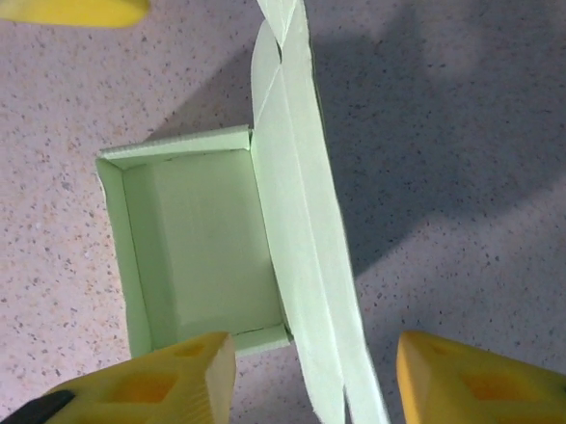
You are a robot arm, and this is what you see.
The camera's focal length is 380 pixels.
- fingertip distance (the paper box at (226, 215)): 8.3 in
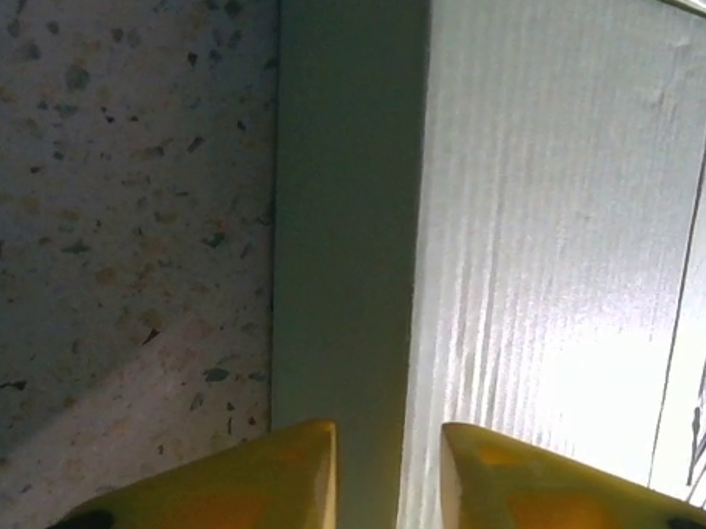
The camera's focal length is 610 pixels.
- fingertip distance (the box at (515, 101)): 2.3 in
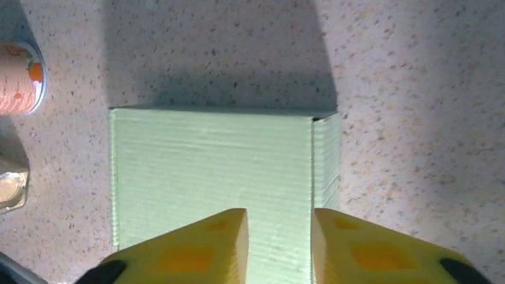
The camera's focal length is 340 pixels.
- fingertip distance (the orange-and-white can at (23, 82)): 12.4 in
